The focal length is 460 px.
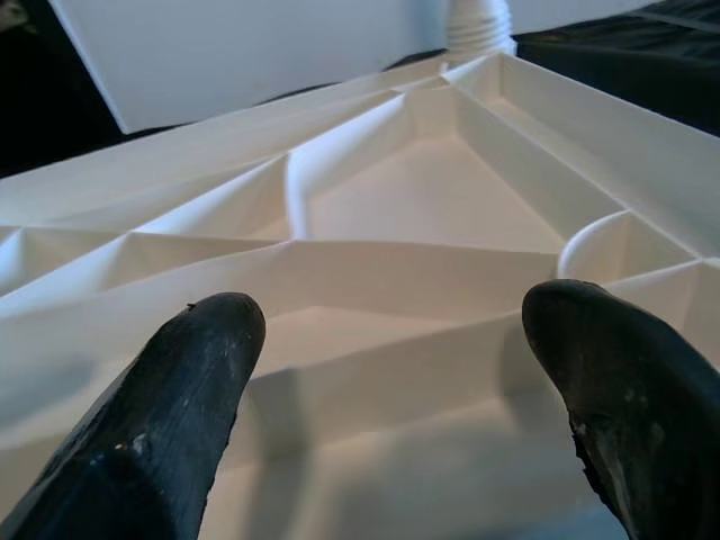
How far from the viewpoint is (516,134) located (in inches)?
7.69

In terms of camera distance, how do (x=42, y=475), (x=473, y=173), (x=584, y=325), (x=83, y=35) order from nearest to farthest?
(x=42, y=475) → (x=584, y=325) → (x=473, y=173) → (x=83, y=35)

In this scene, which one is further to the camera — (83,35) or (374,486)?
(83,35)

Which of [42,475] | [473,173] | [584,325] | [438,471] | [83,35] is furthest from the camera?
[83,35]

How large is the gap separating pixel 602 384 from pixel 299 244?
0.344 ft

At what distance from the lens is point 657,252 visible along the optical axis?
0.127 meters

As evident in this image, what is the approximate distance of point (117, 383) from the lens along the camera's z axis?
6.8cm

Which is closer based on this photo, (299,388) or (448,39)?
(299,388)

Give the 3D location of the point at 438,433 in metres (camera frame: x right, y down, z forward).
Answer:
(0.022, 0.047, 0.127)

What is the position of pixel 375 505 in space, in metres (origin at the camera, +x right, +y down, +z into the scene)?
(0.004, 0.061, 0.115)

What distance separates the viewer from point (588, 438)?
7.7cm

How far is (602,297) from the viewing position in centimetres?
8.2

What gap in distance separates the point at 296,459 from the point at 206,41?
1.766 ft

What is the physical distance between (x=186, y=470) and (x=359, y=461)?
0.071 m

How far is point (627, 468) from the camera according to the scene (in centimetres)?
6.7

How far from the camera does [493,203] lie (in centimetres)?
19.2

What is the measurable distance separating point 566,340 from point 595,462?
21mm

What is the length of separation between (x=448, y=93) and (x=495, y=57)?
0.160ft

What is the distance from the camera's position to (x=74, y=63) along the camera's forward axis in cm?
55.6

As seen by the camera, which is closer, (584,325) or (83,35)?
(584,325)

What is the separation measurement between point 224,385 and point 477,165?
0.181 m

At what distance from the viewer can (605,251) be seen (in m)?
0.134

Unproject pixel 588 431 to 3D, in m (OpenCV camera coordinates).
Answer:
(0.040, 0.029, 0.077)
